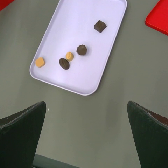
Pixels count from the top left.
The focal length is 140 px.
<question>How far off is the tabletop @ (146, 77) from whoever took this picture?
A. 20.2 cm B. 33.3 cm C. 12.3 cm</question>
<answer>B</answer>
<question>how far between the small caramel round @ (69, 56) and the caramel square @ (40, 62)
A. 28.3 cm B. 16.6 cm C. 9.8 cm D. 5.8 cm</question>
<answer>C</answer>
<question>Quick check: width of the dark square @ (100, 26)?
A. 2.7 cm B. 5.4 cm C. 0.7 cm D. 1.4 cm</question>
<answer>A</answer>
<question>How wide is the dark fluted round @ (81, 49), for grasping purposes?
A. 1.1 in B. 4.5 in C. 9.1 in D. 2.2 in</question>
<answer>A</answer>
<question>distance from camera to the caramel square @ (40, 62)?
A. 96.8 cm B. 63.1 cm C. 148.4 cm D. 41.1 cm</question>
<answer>D</answer>
